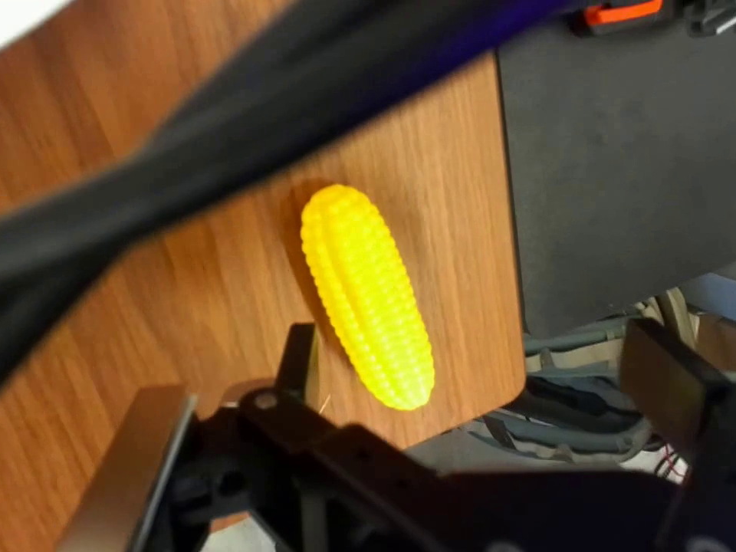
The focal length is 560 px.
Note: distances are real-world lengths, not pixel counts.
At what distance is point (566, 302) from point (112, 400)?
24.3cm

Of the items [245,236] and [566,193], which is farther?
[566,193]

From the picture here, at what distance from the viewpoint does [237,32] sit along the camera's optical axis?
18.4 cm

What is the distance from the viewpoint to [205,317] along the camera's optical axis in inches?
7.86

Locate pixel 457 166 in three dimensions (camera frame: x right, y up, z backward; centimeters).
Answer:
(3.6, 4.3, -22.3)

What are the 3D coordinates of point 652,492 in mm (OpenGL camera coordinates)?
(46, -35, -90)

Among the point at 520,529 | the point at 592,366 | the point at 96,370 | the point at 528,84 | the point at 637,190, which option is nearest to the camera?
the point at 520,529

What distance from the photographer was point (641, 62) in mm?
300

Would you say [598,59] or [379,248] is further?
[598,59]

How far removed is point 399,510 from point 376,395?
143 mm

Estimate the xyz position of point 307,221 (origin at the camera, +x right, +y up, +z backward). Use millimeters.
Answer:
(-21, 19, -193)

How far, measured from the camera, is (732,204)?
1.160 ft

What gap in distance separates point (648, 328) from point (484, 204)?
9.8 cm

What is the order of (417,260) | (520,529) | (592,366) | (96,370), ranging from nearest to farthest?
(520,529) < (96,370) < (417,260) < (592,366)

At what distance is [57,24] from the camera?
0.167 meters

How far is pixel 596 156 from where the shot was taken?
0.306 meters

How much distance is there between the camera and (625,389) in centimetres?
15.9

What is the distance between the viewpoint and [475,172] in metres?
0.227

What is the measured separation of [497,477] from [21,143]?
0.164m

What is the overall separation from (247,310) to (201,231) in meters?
0.033

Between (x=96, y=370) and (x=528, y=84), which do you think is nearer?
(x=96, y=370)

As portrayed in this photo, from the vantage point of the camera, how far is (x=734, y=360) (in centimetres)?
82.7

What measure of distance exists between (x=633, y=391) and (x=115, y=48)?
0.601ft
